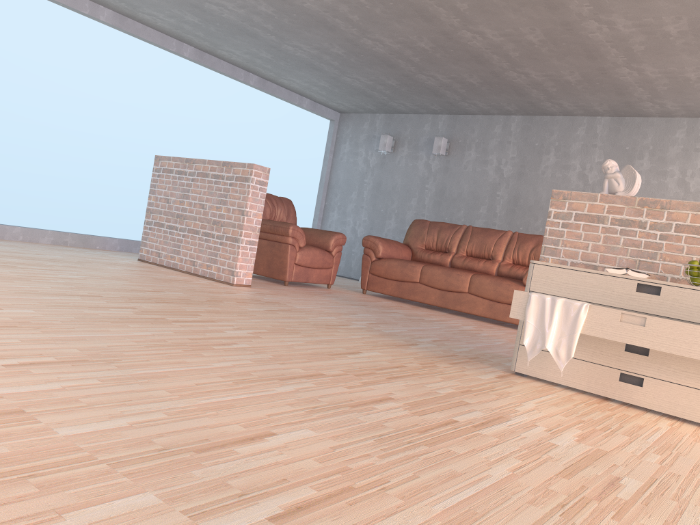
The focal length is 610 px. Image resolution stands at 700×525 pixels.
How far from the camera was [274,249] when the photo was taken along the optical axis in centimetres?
607

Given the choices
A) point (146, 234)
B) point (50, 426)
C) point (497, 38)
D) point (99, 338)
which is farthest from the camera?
point (146, 234)

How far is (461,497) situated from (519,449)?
20.9 inches

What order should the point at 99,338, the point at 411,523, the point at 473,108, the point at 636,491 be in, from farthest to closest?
1. the point at 473,108
2. the point at 99,338
3. the point at 636,491
4. the point at 411,523

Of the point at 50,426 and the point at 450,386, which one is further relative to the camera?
the point at 450,386

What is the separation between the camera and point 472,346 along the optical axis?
13.2ft

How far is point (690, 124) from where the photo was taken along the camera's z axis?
6.47 m

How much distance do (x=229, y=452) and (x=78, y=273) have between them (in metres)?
3.24

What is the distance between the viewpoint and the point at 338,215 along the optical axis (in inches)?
363

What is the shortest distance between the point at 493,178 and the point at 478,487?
21.8ft

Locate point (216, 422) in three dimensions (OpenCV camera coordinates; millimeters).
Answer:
(-362, 432, 1641)

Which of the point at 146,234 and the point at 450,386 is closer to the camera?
the point at 450,386

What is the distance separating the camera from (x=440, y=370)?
9.68 ft

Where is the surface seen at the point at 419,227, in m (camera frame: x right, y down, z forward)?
(0.82, -0.41, 7.20)

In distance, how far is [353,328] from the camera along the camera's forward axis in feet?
12.7

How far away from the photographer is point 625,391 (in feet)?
9.41

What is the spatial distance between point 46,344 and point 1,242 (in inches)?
155

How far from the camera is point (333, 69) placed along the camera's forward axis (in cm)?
699

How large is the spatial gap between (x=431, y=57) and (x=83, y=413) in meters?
5.25

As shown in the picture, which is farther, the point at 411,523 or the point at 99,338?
the point at 99,338

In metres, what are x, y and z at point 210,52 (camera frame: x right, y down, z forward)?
(-1.65, -2.49, 7.18)

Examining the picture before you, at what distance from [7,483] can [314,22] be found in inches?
203

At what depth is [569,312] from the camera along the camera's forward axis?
111 inches
